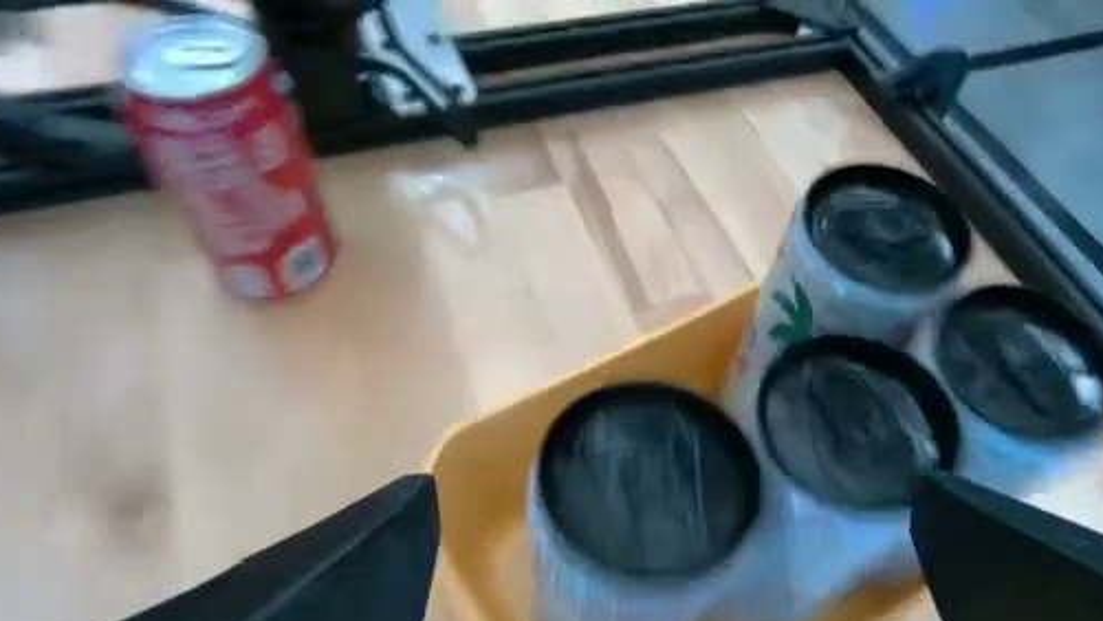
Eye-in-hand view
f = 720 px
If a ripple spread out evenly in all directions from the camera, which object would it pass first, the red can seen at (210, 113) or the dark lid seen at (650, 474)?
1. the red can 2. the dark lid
2
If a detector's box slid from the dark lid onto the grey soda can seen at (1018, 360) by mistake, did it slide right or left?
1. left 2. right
2
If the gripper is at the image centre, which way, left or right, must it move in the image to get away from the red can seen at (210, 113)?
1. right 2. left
1
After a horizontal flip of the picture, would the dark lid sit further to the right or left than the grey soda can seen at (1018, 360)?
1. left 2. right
2
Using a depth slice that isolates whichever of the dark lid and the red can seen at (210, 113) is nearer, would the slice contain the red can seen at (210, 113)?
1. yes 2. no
2
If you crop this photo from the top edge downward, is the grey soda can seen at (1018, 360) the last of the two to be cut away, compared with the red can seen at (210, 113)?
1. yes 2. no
1
